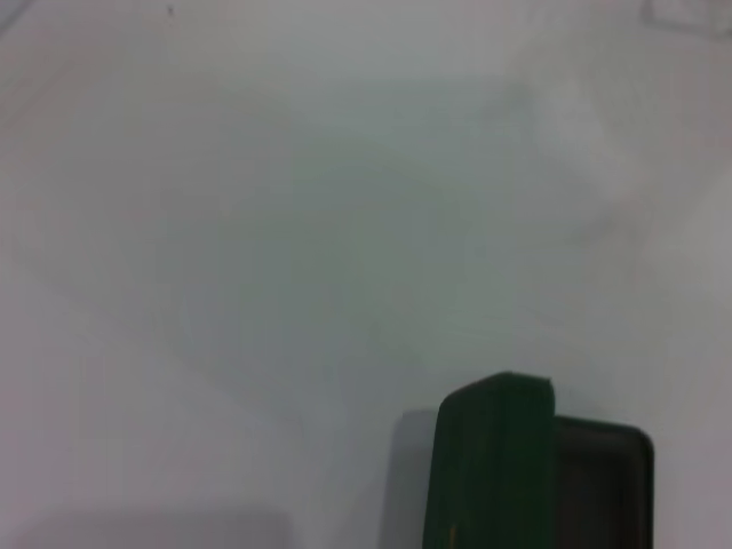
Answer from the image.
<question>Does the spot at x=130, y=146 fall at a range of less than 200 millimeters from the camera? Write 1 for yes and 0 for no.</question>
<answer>0</answer>
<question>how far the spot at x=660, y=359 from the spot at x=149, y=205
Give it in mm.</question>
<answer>~233 millimeters</answer>
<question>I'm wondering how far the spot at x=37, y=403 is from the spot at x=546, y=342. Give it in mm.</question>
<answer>~214 millimeters</answer>
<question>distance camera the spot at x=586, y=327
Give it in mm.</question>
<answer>~294 millimeters</answer>
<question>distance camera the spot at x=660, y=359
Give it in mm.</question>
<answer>~288 millimeters</answer>
